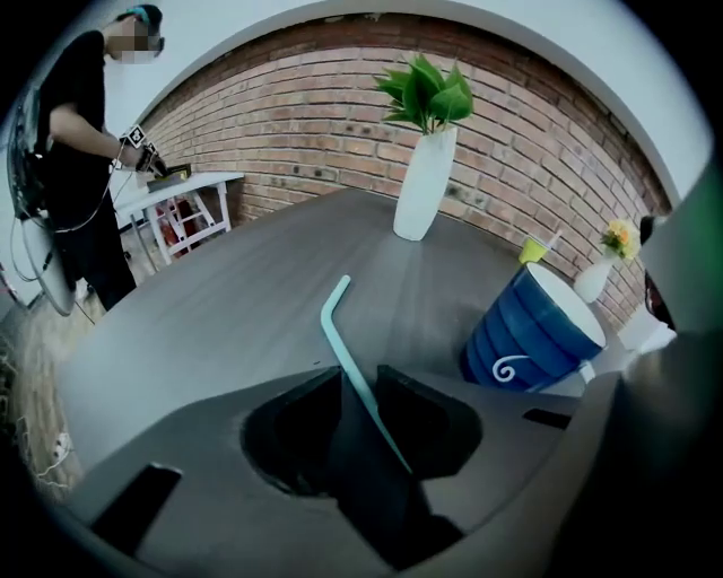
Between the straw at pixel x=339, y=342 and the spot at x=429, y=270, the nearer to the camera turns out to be the straw at pixel x=339, y=342.
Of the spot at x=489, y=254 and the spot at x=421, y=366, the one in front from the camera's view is the spot at x=421, y=366.
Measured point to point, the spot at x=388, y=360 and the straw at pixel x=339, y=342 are forty-one millimetres apart.
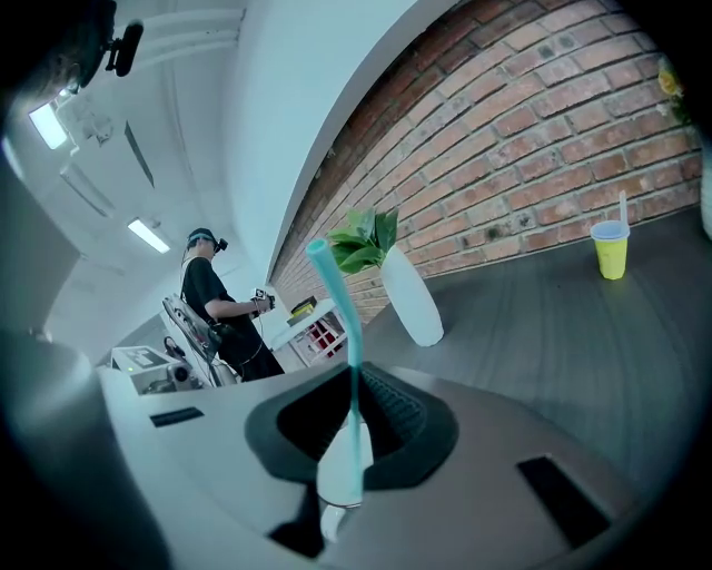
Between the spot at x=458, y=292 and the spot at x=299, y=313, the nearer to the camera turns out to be the spot at x=458, y=292.
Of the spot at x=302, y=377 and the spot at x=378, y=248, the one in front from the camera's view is the spot at x=302, y=377.
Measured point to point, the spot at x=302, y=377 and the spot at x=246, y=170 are one thousand seven hundred forty-seven millimetres apart.
